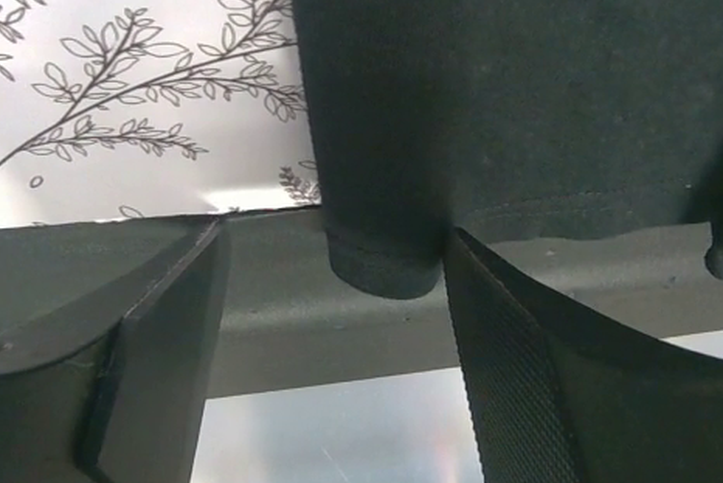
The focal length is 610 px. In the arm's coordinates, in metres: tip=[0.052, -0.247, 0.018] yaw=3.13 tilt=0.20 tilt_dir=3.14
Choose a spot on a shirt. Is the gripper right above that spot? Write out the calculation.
Shirt: at (550, 19)
Where the gripper would land: (327, 228)
Error right in the picture ≈ 0.042 m
Error up in the picture ≈ 0.057 m
Picture right, in the arm's axes = (cos(yaw), sin(yaw)) = (cos(3.13), sin(3.13)) = (-1.000, 0.012)
Picture up, in the arm's axes = (-sin(yaw), cos(yaw)) = (-0.012, -1.000)
Move = error right · picture right + error up · picture up = 0.042 · (-1.000, 0.012) + 0.057 · (-0.012, -1.000) = (-0.043, -0.056) m
Target = tip + move = (0.052, -0.247) + (-0.043, -0.056) = (0.009, -0.303) m
Length of the move = √((-0.043)² + (-0.056)²) = 0.071 m
Lined up (within 0.02 m)? 0.071 ≥ 0.02, so no
